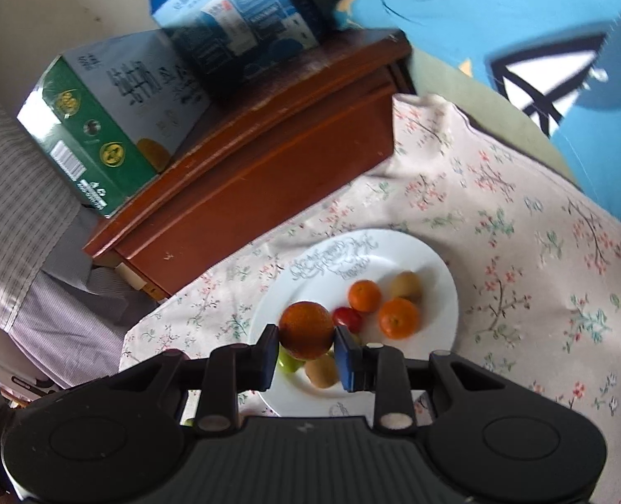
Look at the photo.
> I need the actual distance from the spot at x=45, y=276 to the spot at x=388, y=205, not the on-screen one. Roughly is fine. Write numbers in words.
sixty-three centimetres
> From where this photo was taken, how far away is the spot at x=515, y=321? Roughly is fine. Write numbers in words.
twenty centimetres
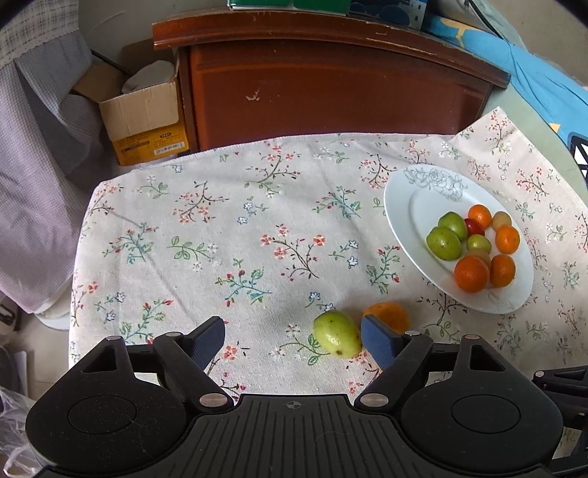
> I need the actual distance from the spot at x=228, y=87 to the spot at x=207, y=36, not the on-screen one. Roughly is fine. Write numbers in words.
six centimetres
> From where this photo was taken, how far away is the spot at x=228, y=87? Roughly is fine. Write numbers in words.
twenty-four centimetres
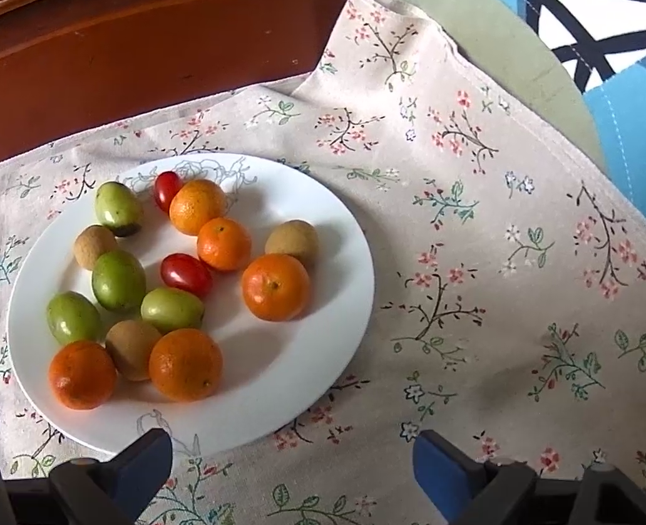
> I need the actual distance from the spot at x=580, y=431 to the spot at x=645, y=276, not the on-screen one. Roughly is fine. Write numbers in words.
eight centimetres
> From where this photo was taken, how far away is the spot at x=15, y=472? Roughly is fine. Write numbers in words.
seventeen centimetres
